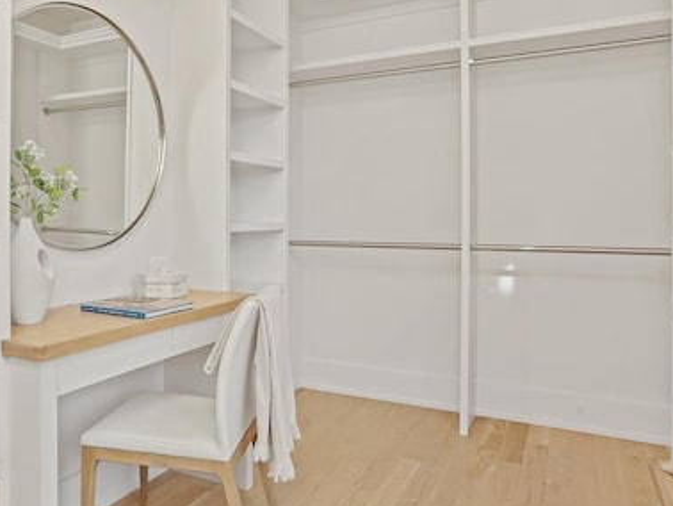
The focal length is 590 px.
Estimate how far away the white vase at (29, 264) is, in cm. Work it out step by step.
Endpoints: (31, 217), (31, 325)
True span ≈ 30.9 cm
Apparent span = 325 − 217 = 108 px
Distance from the camera = focal length × true span / apparent span = 590 × 30.9 / 108 = 168.8 cm
